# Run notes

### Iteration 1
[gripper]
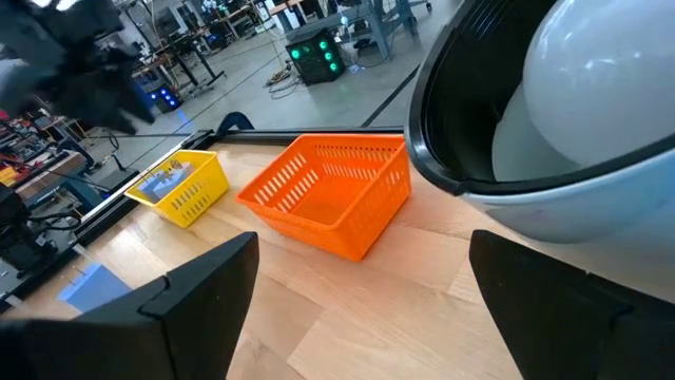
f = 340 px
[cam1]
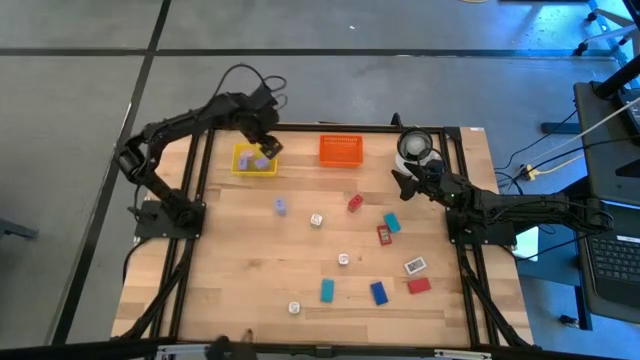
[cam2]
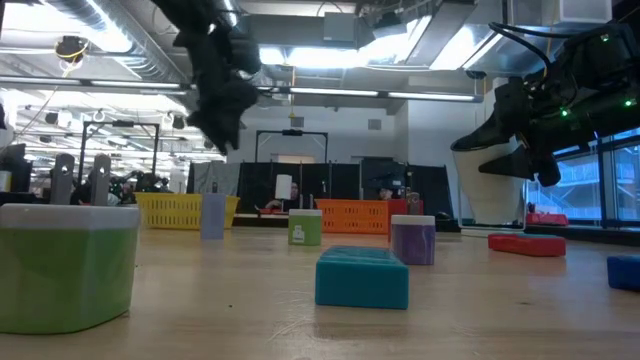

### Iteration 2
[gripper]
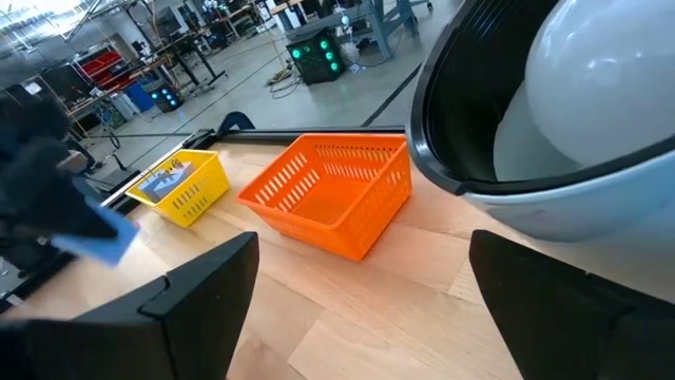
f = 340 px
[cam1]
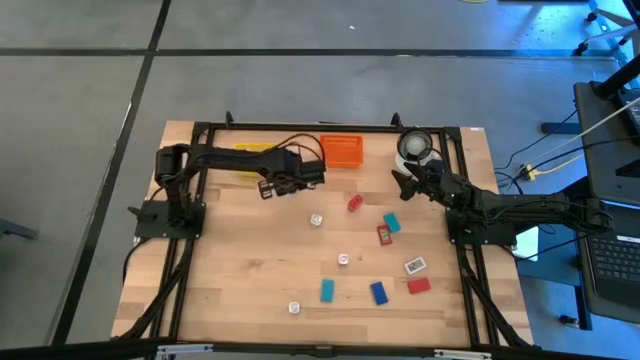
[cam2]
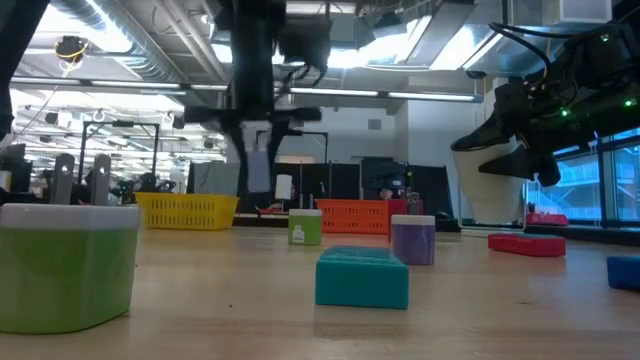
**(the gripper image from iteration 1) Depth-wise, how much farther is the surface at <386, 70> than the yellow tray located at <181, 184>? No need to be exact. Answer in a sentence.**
The depth of the surface at <386, 70> exceeds that of the yellow tray located at <181, 184> by 2663 mm.

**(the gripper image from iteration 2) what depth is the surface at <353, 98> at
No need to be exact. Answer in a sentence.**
Measured from the camera, the surface at <353, 98> is 2933 mm away.

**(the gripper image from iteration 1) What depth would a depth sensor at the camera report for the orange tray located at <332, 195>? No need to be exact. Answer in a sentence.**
From the lens, the orange tray located at <332, 195> is about 370 mm away.

